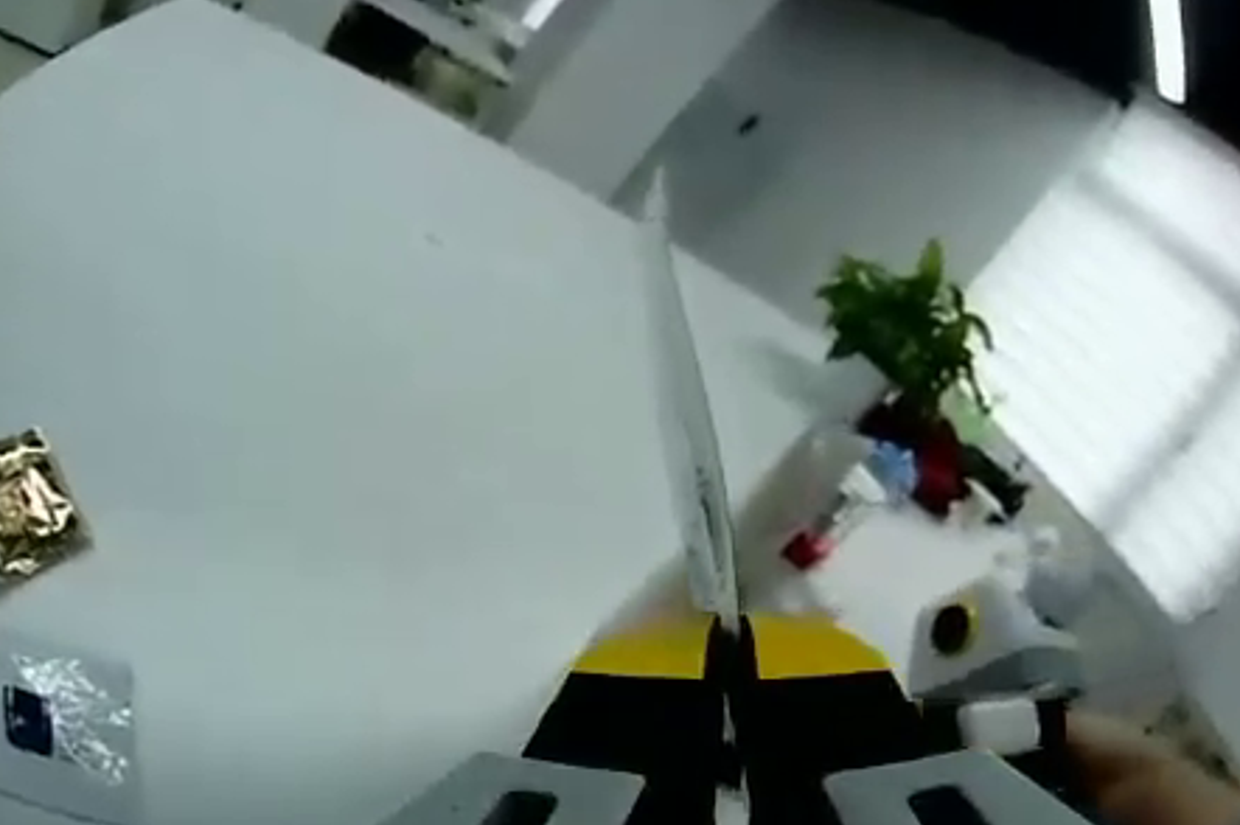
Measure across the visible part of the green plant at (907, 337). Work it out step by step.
Physical span ≈ 27.9 cm
Endpoints: (897, 273), (921, 414)
Span in the image = √((921 - 897)² + (414 - 273)²) = 143 px
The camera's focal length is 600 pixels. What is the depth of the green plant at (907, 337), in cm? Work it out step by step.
Depth = focal length × physical span / span in the image = 600 × 27.9 / 143 = 117.1 cm
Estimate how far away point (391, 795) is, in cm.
15.2
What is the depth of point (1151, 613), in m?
1.526
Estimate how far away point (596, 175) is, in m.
2.931
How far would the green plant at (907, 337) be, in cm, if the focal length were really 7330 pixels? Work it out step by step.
Depth = focal length × physical span / span in the image = 7330 × 27.9 / 143 = 1430.1 cm
